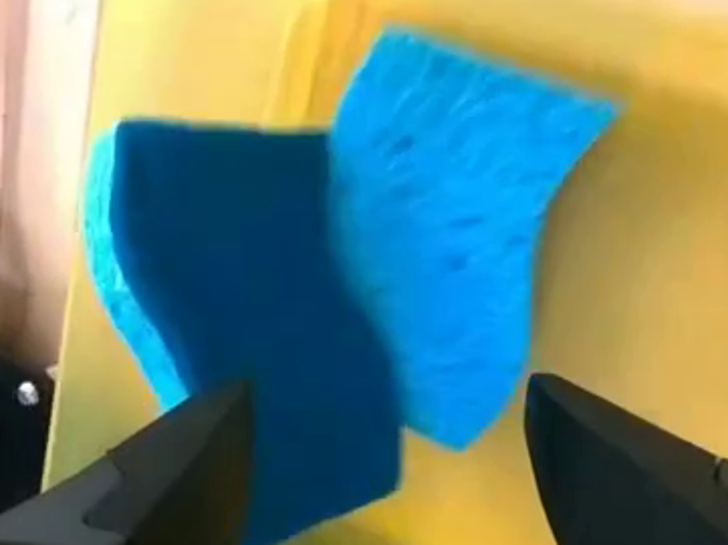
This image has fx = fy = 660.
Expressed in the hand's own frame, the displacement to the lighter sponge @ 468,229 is 2.0 cm right, 1.7 cm up and 5.3 cm forward.
